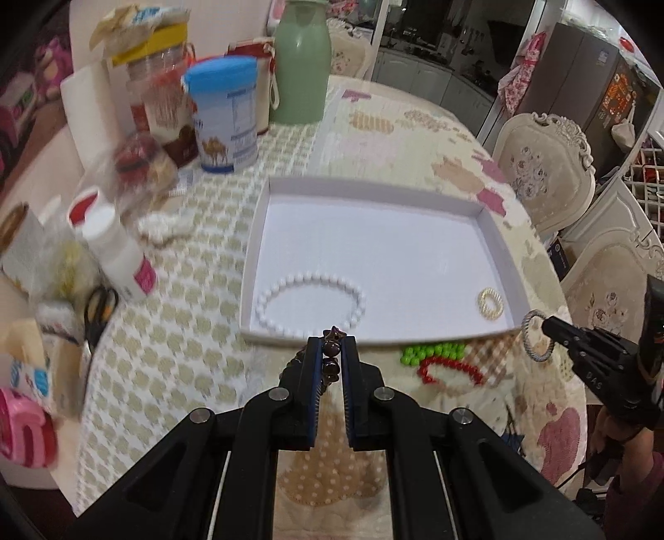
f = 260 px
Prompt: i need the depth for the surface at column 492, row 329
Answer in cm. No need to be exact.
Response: 27cm.

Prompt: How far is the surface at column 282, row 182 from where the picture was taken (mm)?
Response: 316mm.

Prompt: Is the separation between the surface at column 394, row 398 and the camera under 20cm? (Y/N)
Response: Y.

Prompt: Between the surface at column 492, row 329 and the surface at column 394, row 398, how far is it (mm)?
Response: 263mm.

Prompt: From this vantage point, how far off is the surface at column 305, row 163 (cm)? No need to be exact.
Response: 38cm.

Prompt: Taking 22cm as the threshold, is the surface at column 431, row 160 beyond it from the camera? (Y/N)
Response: Y.

